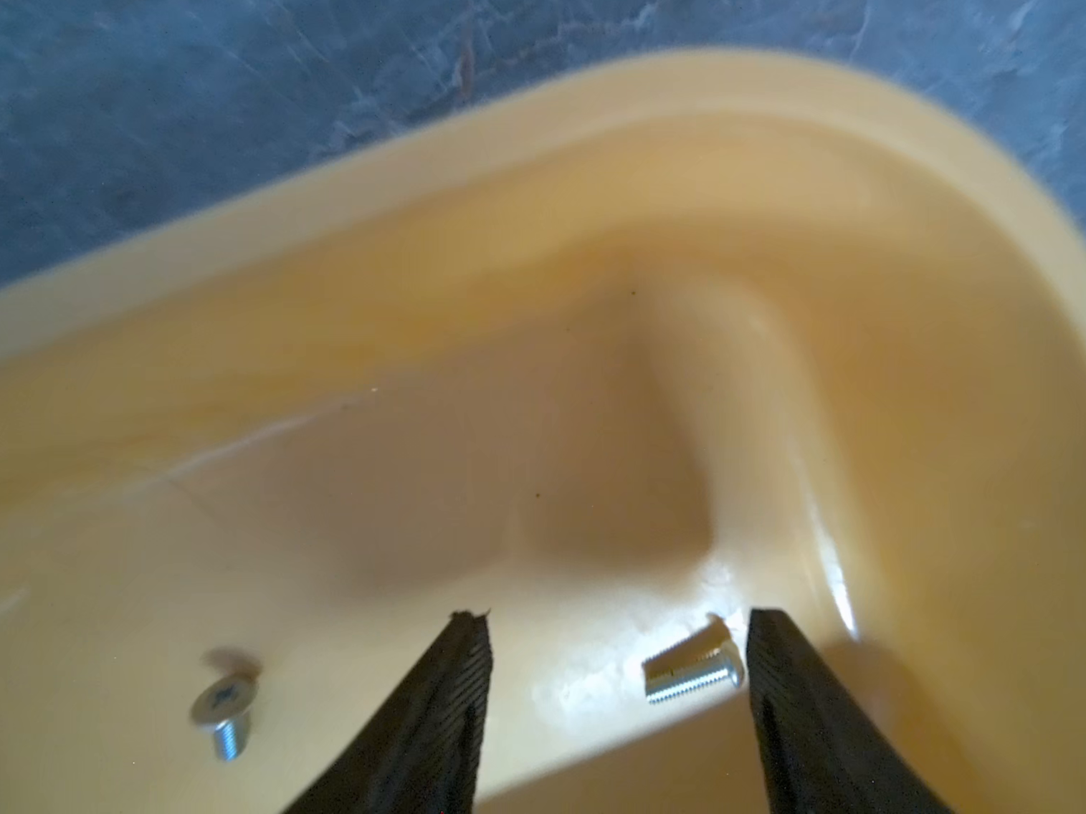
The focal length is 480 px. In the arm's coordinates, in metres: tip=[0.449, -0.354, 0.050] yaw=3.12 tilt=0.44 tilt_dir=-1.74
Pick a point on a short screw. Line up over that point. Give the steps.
Short screw: at (693, 673)
Spot straight below the gripper: (605, 593)
Error right in the picture: about 0.021 m
Error up in the picture: about -0.020 m
Picture right, in the arm's axes = (cos(yaw), sin(yaw)) = (cos(3.12), sin(3.12)) = (-1.000, 0.022)
Picture up, in the arm's axes = (-sin(yaw), cos(yaw)) = (-0.022, -1.000)
Move = error right * picture right + error up * picture up = 0.021 * (-1.000, 0.022) + (-0.020) * (-0.022, -1.000) = (-0.021, 0.020) m
Target = tip + move = (0.449, -0.354) + (-0.021, 0.020) = (0.428, -0.334) m
Length of the move = sqrt((-0.021)^2 + 0.020^2) = 0.029 m
Already lined up (within 0.02 m)? 0.029 >= 0.02, so no
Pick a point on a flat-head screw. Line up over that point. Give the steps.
Flat-head screw: at (220, 705)
Spot straight below the gripper: (605, 593)
Error right in the picture: about -0.087 m
Error up in the picture: about -0.020 m
Picture right, in the arm's axes = (cos(yaw), sin(yaw)) = (cos(3.12), sin(3.12)) = (-1.000, 0.022)
Picture up, in the arm's axes = (-sin(yaw), cos(yaw)) = (-0.022, -1.000)
Move = error right * picture right + error up * picture up = -0.087 * (-1.000, 0.022) + (-0.020) * (-0.022, -1.000) = (0.087, 0.018) m
Target = tip + move = (0.449, -0.354) + (0.087, 0.018) = (0.536, -0.336) m
Length of the move = sqrt(0.087^2 + 0.018^2) = 0.089 m
Already lined up (within 0.02 m)? 0.089 >= 0.02, so no
